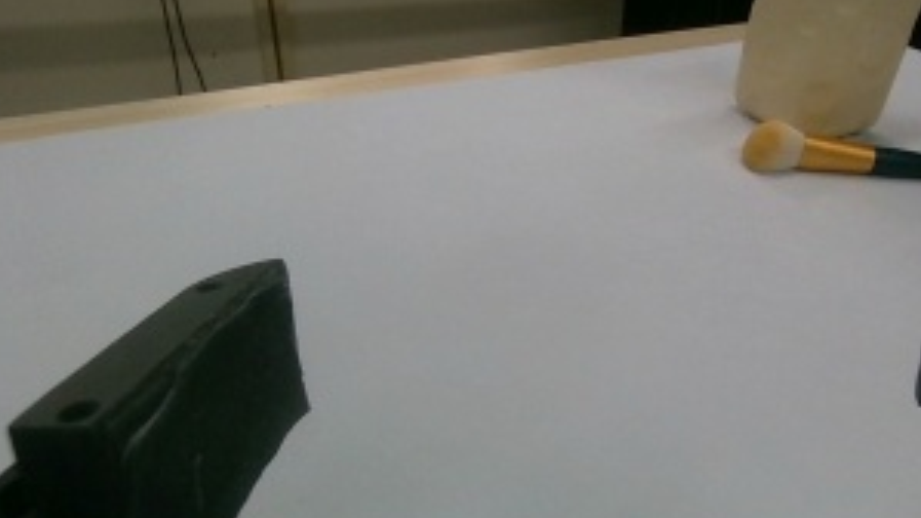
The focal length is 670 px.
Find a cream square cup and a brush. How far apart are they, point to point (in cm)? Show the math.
Cream square cup: at (833, 10), depth ≈ 38.9 cm
Brush: at (780, 149), depth ≈ 38.9 cm
Difference in the image plane ≈ 8.7 cm
Depth difference = 38.9 - 38.9 = 0.0 cm
Straight-line distance = √(difference in the image plane² + depth difference²) = √(8.7² + 0.0²) = 8.7 cm
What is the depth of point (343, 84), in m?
0.502
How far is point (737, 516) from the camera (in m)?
0.200
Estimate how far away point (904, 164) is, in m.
0.400
